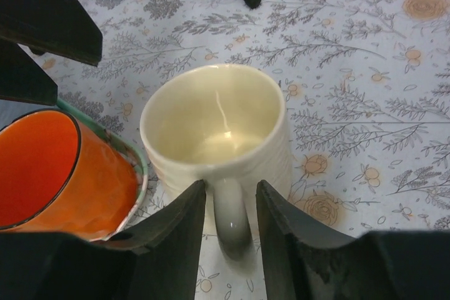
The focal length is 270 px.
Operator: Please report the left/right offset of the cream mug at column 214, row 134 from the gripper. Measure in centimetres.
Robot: Left by 1.3 centimetres.
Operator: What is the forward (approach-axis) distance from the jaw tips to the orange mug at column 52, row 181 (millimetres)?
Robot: 52 millimetres.
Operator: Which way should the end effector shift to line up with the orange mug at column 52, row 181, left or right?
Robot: Left.
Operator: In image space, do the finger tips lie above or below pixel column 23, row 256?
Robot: Above.
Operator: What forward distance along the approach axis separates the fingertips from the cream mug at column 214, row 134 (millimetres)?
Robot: 78 millimetres.
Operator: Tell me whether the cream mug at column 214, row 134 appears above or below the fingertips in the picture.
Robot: Above.
